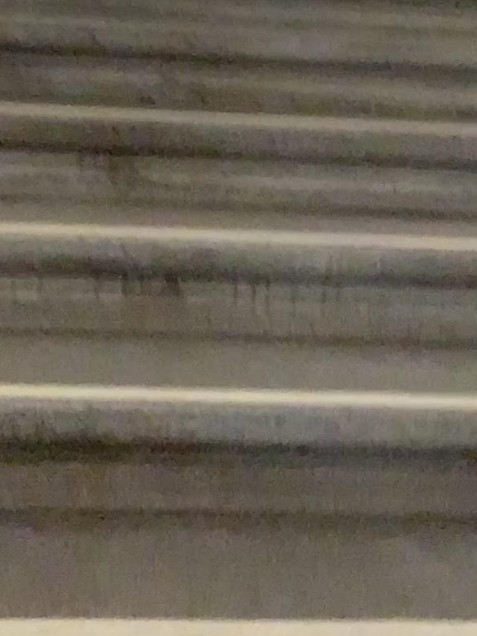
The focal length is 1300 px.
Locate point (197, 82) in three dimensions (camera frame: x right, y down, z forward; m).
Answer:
(-0.08, -0.43, 2.36)

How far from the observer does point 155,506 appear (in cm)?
156

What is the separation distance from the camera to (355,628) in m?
1.28

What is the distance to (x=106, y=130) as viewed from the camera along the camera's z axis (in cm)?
218

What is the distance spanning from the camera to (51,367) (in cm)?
166

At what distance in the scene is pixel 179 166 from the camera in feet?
6.90

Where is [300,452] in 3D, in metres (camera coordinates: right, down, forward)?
(0.07, 0.16, 1.56)

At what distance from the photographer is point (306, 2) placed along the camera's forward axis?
2.61 metres

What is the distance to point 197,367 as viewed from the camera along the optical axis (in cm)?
168

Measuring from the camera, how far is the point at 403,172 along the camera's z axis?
7.05 feet

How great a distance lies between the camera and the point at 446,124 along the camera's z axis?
2287 millimetres
